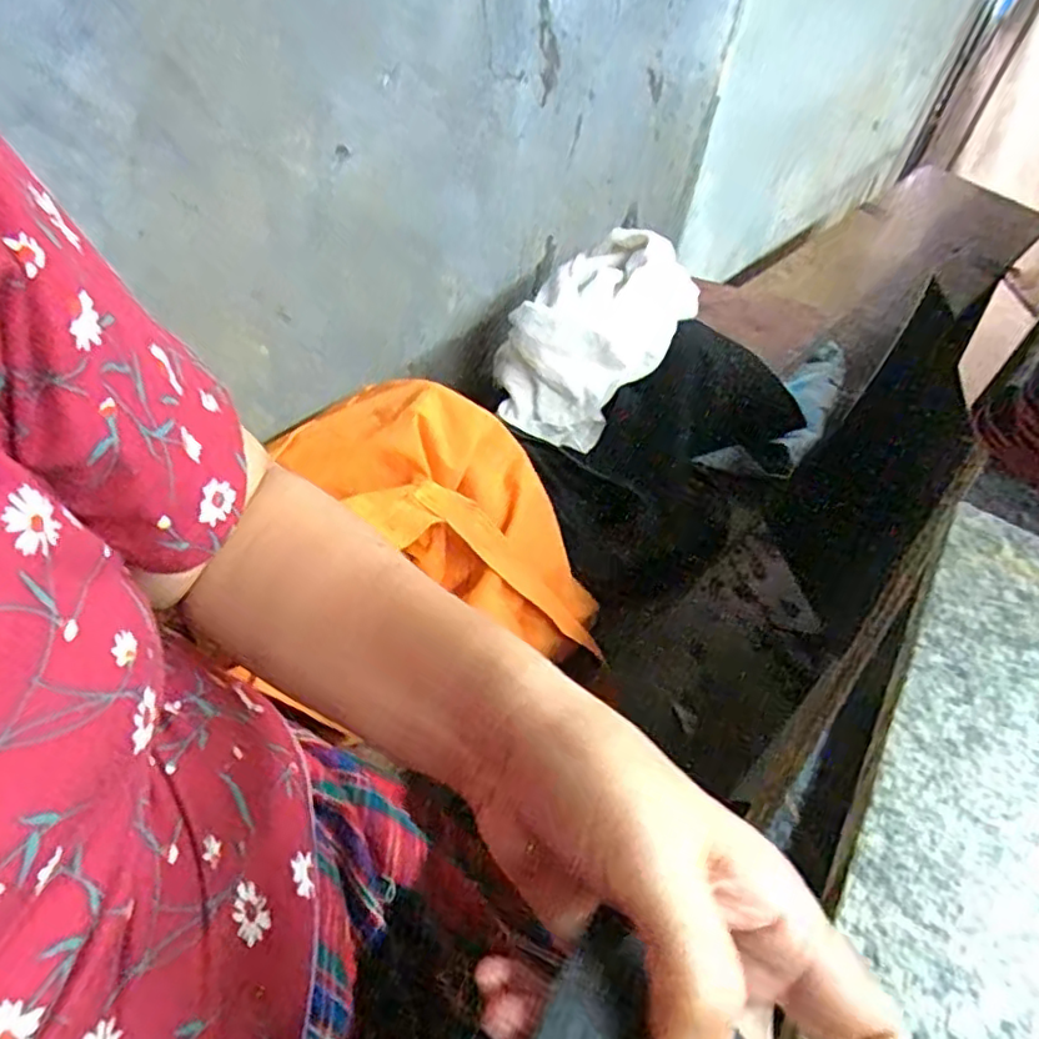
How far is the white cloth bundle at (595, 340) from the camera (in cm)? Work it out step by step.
Endpoints: (668, 239), (515, 429)
True span ≈ 23.8 cm
Apparent span = √((668 − 515)² + (429 − 239)²) = 244 px
Focal length ≈ 720 px
Depth = focal length × true span ÷ apparent span = 720 × 23.8 ÷ 244 = 70.2 cm
